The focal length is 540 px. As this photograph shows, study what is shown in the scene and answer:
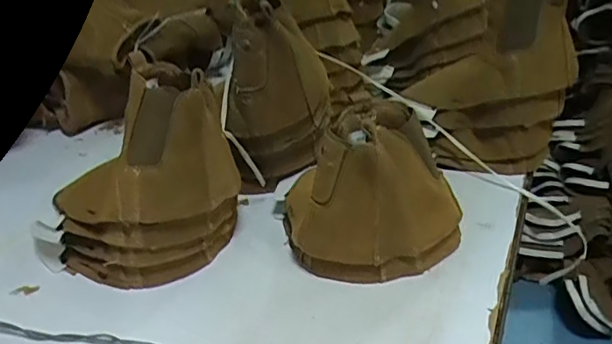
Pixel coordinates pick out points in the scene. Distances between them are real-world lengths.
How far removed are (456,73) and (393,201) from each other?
295mm

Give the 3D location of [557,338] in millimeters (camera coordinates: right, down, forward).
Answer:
(687, 454, 1487)

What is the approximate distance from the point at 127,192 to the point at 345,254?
222mm

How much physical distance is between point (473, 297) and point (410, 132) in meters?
0.190

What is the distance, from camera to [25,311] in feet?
1.888

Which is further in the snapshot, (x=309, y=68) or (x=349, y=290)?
(x=309, y=68)

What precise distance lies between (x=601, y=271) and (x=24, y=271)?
59.21 inches

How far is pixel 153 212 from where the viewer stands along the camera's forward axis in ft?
1.761

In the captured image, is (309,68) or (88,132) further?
(88,132)

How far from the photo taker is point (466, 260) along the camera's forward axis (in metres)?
0.582

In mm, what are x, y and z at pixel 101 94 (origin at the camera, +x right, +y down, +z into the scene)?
(-354, -134, 940)

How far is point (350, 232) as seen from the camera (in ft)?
1.721

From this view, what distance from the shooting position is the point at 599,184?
1.690 meters

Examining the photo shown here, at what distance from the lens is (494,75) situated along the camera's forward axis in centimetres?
69.0

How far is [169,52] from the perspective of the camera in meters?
0.987

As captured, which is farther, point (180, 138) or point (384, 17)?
point (384, 17)

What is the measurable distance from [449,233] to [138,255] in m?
0.317

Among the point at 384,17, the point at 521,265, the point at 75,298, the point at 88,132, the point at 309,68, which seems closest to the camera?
the point at 75,298

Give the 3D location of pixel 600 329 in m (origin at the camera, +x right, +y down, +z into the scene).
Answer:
(0.796, 0.426, 1.473)

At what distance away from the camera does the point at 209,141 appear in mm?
555

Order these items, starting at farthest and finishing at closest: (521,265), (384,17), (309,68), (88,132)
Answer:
1. (521,265)
2. (384,17)
3. (88,132)
4. (309,68)

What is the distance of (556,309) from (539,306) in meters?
0.046

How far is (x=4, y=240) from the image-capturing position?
2.221 feet
